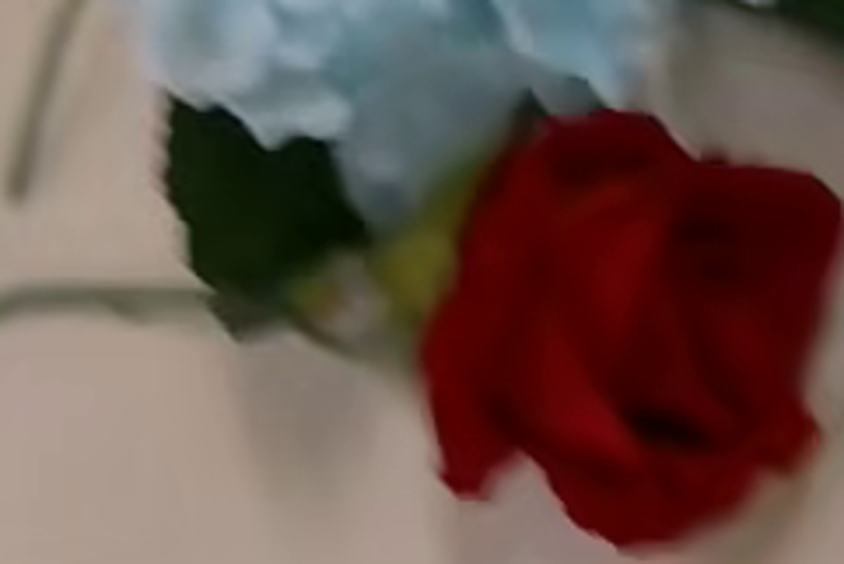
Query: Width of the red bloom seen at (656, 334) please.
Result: 70 mm.
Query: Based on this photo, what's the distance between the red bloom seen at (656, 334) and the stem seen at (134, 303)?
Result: 191 mm.
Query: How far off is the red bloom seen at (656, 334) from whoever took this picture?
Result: 252 mm.
